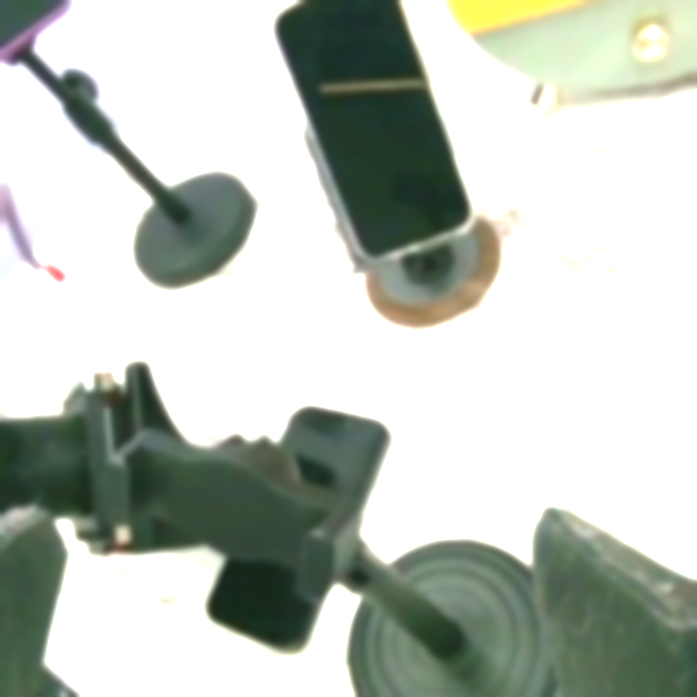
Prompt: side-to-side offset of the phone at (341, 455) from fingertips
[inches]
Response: right: 0.7

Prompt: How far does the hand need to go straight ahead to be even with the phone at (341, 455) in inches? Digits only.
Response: 8.7

